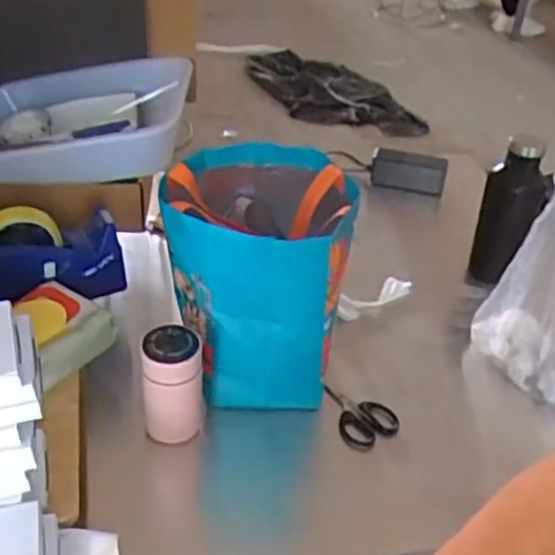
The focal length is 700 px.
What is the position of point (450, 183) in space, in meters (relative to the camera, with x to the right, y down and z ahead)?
(0.324, -0.176, 1.321)

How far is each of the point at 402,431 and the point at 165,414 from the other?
275mm

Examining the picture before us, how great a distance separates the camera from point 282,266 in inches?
27.96

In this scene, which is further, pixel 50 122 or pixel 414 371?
pixel 50 122

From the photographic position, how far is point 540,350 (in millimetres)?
887

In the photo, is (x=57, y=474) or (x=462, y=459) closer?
(x=57, y=474)

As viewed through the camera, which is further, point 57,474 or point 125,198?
point 125,198

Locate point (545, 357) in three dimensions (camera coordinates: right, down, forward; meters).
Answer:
(0.333, 0.099, 0.883)

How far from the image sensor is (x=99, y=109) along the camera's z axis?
44.50 inches

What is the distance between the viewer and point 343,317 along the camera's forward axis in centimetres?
98.6

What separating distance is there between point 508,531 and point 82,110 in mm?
982

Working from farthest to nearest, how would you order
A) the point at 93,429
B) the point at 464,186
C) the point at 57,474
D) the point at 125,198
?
the point at 464,186
the point at 125,198
the point at 93,429
the point at 57,474

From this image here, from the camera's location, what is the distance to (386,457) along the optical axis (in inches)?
31.14

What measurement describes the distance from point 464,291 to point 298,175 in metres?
0.347

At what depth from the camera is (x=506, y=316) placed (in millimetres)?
928

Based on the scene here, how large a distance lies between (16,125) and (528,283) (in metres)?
0.819

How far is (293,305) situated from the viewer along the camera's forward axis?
2.446ft

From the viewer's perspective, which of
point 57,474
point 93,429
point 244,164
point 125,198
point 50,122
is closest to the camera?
point 57,474

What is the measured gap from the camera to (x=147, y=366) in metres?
0.723

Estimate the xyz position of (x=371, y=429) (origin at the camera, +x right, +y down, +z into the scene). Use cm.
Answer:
(10.9, 17.7, 82.1)

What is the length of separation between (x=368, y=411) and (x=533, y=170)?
42.3cm

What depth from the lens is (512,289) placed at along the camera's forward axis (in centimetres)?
91.7

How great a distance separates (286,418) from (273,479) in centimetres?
9.0
